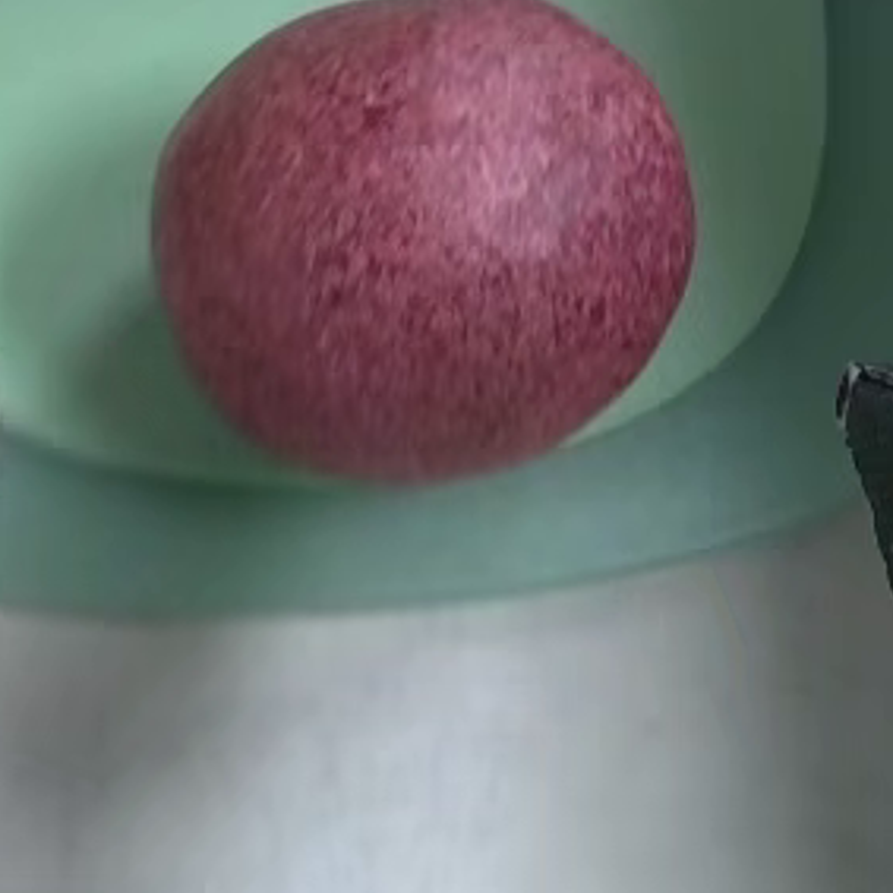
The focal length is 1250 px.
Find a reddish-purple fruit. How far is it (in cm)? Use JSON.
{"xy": [427, 231], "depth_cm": 12.2}
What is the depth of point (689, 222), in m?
0.140
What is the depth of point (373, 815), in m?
0.158
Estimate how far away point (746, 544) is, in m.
0.173
